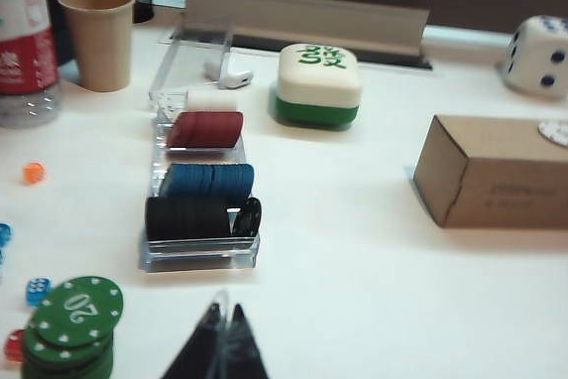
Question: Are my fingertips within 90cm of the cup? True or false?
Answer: True

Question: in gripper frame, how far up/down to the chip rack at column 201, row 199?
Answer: Down 9.8cm

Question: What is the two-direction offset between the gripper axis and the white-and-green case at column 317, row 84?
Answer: Right 5.4cm and down 8.2cm

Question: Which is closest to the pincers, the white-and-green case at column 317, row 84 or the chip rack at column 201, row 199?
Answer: chip rack

